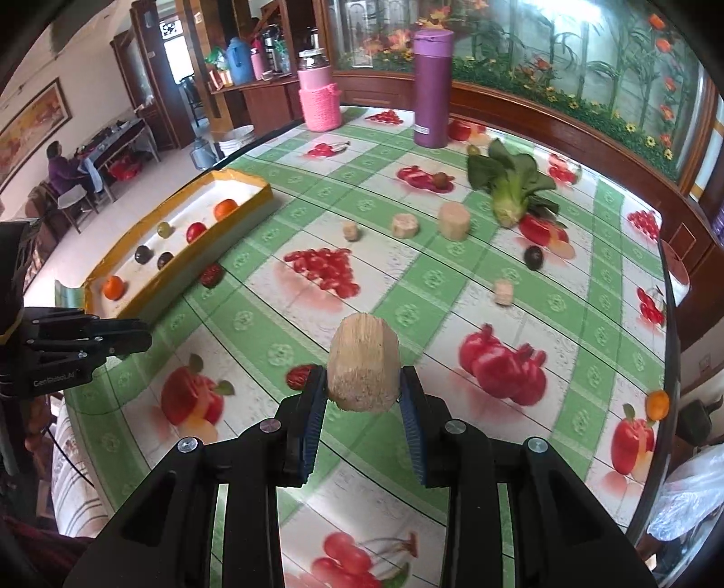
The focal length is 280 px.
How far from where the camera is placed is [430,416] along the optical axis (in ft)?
0.274

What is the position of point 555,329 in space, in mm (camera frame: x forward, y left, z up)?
(221, -190, -27)

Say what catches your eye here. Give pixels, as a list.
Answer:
- small orange round fruit (657, 404)

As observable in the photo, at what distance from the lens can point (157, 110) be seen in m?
2.256

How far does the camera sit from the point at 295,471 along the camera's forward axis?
0.065 meters

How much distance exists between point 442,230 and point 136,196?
3.347 meters

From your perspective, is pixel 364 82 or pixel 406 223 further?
pixel 364 82

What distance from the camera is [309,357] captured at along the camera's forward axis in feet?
0.752

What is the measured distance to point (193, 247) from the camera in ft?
0.855

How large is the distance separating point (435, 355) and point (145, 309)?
30.0 cm

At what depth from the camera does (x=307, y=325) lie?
247mm

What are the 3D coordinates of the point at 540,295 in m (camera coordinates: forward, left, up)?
(0.244, -0.186, 0.007)

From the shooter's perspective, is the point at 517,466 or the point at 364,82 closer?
the point at 517,466

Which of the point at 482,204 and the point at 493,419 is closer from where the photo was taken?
the point at 493,419

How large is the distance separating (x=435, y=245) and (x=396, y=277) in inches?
2.48

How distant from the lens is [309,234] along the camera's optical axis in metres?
0.312

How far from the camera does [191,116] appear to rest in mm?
2983

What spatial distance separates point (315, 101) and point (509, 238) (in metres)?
0.439
